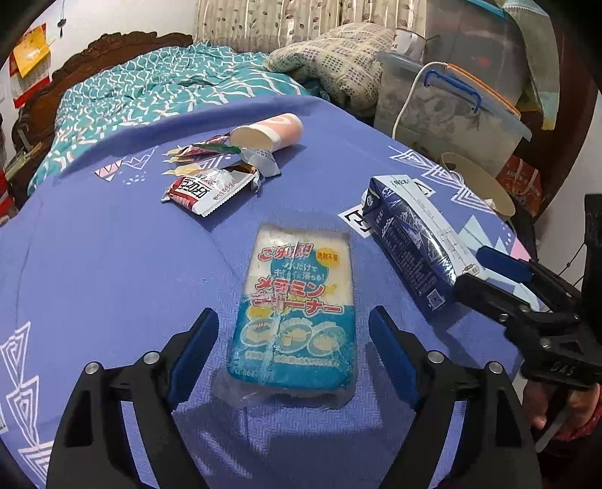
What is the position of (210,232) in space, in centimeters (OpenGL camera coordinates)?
(-7.4, 1.7, -19.4)

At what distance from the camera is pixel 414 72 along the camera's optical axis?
38.3 cm

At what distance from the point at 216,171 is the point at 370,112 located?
0.614 metres

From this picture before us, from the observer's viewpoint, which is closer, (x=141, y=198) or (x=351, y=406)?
(x=351, y=406)

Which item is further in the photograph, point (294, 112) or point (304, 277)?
point (294, 112)

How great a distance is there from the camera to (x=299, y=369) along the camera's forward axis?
0.321 ft

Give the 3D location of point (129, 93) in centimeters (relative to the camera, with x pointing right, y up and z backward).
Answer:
(-88.8, 85.0, -77.0)

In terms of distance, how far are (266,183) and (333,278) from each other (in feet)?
0.524

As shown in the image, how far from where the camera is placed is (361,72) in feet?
1.641

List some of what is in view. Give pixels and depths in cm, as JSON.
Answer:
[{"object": "tipped pink paper cup", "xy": [271, 131], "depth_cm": 25.3}, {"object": "blue-and-white sponge packet", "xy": [297, 308], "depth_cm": 11.7}]

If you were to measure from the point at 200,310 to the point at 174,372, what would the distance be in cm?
8.6

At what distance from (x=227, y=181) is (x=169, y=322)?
5.54 inches

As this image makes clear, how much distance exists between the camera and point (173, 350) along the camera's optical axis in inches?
2.95

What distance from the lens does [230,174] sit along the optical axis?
0.216m

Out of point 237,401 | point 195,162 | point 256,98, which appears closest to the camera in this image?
point 237,401

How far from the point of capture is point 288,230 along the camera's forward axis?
148mm

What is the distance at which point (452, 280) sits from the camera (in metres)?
0.124

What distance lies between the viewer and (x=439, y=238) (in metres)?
0.142
